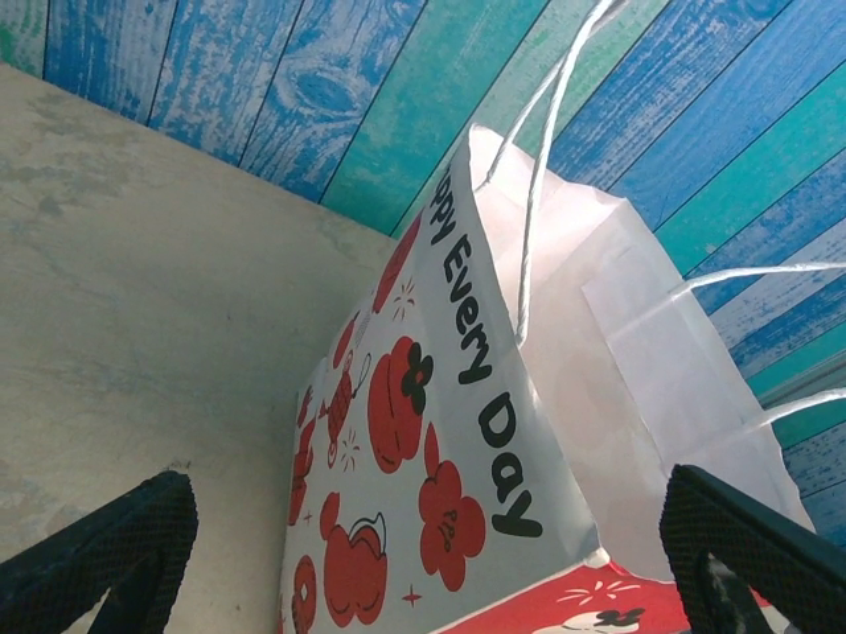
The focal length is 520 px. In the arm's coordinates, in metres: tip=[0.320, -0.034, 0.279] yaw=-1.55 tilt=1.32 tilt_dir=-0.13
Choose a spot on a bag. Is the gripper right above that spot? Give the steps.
Bag: pixel (447, 492)
Where the gripper would land: below the image
Error right in the image ≈ 0.043 m
Error up in the image ≈ 0.040 m
Image right, in the arm's axes = (cos(yaw), sin(yaw)) = (cos(-1.55), sin(-1.55)) = (0.021, -1.000)
Image up, in the arm's axes = (-sin(yaw), cos(yaw)) = (1.000, 0.021)
Move = error right * image right + error up * image up = 0.043 * (0.021, -1.000) + 0.040 * (1.000, 0.021) = (0.041, -0.042) m
Target = tip + move = (0.320, -0.034) + (0.041, -0.042) = (0.361, -0.076) m
Distance to move = sqrt(0.041^2 + (-0.042)^2) = 0.059 m
Lined up (within 0.02 m)? 0.059 >= 0.02, so no
